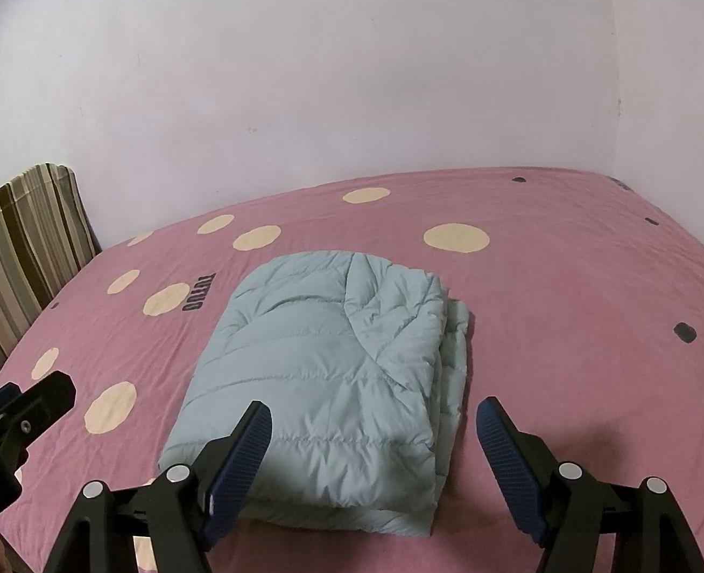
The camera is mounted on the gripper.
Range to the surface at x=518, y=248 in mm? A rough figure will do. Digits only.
458
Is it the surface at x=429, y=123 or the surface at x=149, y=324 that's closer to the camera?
surface at x=149, y=324
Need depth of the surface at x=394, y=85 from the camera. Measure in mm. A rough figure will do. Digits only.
728
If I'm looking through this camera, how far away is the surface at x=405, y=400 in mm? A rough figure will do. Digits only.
213
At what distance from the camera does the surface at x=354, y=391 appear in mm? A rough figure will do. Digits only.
221
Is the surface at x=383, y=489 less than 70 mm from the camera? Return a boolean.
False
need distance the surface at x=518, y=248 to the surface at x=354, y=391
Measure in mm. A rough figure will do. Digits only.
372
